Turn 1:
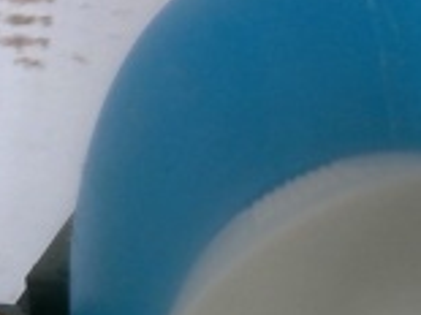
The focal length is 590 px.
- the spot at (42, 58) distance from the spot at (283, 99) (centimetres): 25.8
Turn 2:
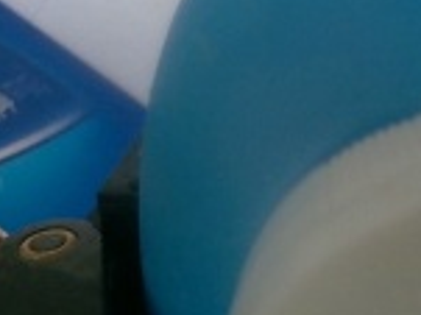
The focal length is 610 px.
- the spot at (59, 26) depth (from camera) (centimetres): 38.1
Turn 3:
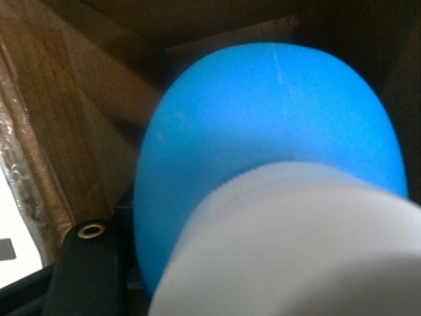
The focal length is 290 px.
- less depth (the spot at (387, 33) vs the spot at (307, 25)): spot at (387, 33)
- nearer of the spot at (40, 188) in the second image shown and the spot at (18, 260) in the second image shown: spot at (18, 260) in the second image shown
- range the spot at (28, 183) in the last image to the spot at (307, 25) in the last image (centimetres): 17.4
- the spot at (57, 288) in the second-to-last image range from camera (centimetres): 8.5
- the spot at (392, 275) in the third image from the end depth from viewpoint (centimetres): 6.1
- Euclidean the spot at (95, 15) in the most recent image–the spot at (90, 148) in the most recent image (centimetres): 4.7
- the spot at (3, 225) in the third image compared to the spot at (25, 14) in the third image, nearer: spot at (25, 14) in the third image
